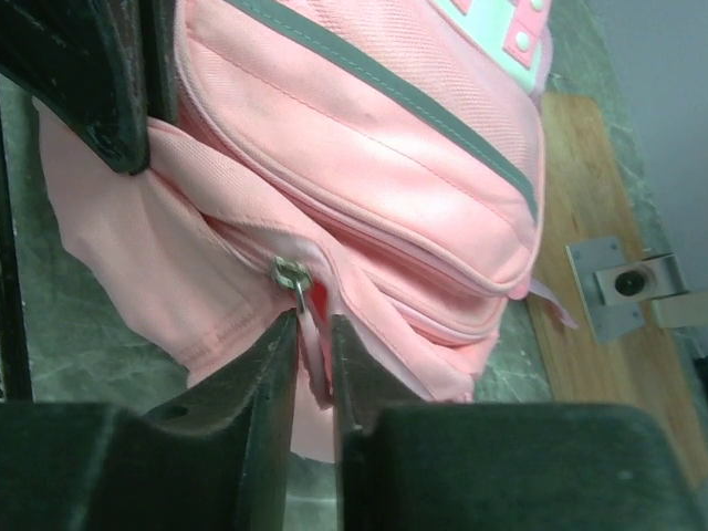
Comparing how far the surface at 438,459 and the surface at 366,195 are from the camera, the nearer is the surface at 438,459.
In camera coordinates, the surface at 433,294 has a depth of 214 mm.
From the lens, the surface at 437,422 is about 33 mm away.
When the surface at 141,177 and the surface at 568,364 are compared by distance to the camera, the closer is the surface at 141,177.
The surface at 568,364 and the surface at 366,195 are 336 mm apart.
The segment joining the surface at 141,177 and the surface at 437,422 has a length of 139 mm.
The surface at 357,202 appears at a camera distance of 179 mm.
